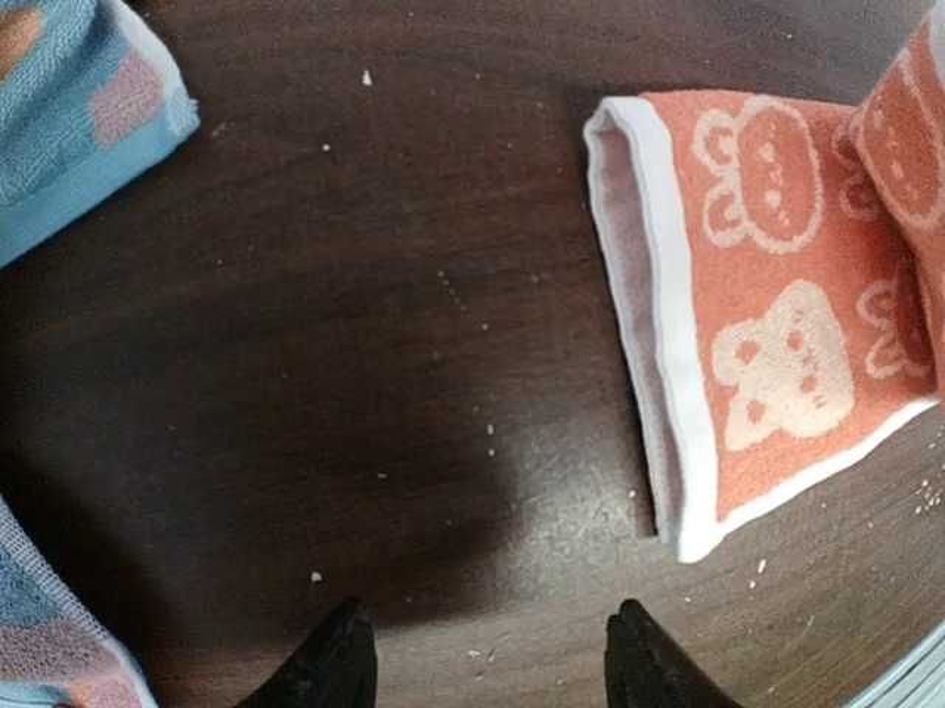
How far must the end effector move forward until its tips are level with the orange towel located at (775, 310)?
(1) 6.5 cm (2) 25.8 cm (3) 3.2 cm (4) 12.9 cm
(1) 6.5 cm
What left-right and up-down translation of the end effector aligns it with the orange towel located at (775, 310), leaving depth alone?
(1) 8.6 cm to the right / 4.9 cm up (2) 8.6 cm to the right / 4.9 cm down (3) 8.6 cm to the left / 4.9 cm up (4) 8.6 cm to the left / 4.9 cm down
(1) 8.6 cm to the right / 4.9 cm up
